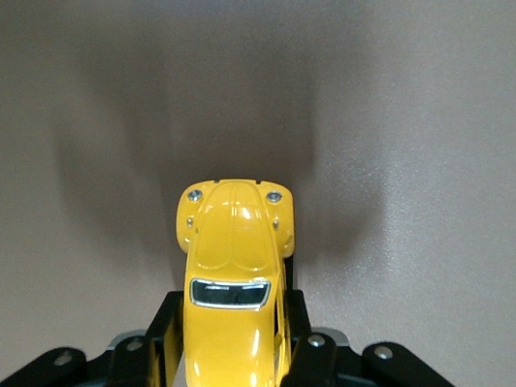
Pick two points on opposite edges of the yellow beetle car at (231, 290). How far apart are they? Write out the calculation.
Actual span ≈ 3.4 cm
Edge pixels: (184, 290), (283, 290)
Span in the image = 283 − 184 = 99 px
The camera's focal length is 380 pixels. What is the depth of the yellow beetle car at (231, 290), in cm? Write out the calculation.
Distance = focal length × actual span ÷ span in the image = 380 × 3.4 ÷ 99 = 13.1 cm
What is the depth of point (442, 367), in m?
0.163
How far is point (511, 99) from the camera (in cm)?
14.1
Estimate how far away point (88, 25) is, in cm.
15.2
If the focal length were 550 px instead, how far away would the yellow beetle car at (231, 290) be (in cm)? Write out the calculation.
Distance = focal length × actual span ÷ span in the image = 550 × 3.4 ÷ 99 = 18.9 cm
